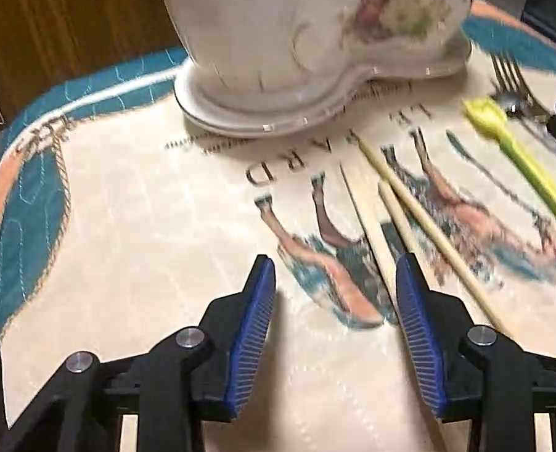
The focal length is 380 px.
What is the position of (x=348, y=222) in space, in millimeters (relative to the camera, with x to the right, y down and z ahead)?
(30, -1, 159)

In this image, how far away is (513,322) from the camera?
122 mm

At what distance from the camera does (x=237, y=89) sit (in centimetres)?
16.6

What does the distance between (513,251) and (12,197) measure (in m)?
0.260

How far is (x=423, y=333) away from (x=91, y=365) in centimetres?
7.7

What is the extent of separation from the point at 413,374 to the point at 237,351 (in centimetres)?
6.9

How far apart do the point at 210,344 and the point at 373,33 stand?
0.156m

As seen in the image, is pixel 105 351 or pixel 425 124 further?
pixel 425 124

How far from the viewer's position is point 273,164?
18.0cm

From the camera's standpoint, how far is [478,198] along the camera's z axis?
0.521 ft

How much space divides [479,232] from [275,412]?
0.111 metres

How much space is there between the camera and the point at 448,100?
202 millimetres

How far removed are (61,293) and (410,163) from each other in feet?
0.568

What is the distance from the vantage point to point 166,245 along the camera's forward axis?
0.517ft

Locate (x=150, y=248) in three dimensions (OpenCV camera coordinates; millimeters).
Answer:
(-55, 11, 157)

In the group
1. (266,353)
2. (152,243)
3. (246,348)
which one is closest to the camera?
(246,348)

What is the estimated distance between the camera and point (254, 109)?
17.1cm

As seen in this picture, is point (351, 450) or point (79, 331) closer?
point (351, 450)

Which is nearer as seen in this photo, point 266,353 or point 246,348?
point 246,348

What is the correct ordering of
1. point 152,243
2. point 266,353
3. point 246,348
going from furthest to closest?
point 152,243 > point 266,353 > point 246,348

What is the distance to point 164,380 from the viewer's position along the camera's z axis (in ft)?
0.234

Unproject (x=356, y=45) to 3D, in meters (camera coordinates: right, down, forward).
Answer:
(0.036, -0.086, 0.165)

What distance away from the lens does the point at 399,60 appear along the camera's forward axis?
0.184 metres
